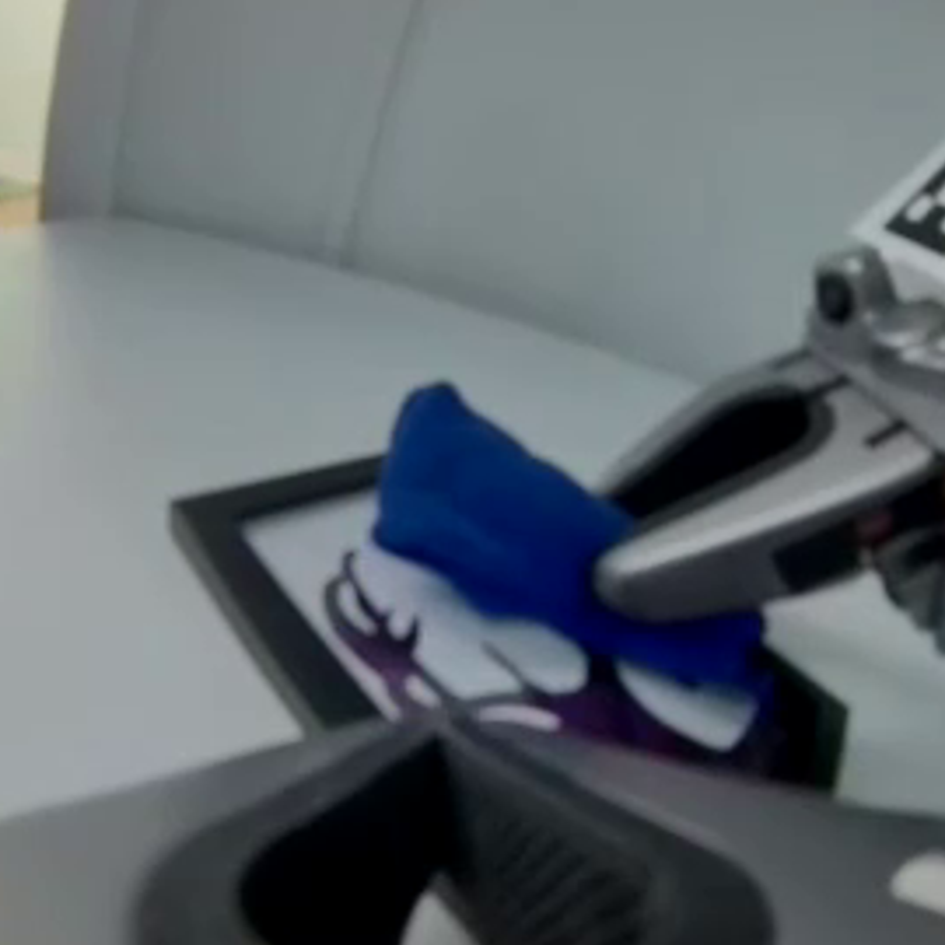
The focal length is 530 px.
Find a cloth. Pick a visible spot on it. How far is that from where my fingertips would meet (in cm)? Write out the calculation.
Where the fingertips would meet: pixel (466, 698), depth ≈ 11.0 cm
Cloth: pixel (495, 516), depth ≈ 15.1 cm
Ahead = object depth − fingertip depth = 15.1 − 11.0 = 4.1 cm
Right of the fingertips ≈ 1.1 cm
Down from the fingertips ≈ -3.6 cm
Total distance = √(ahead² + right² + down²) = √(4.1² + 1.1² + (-3.6)²) = 5.6 cm
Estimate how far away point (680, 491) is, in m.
0.182
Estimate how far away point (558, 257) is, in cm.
59.7
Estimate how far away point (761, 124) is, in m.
0.515
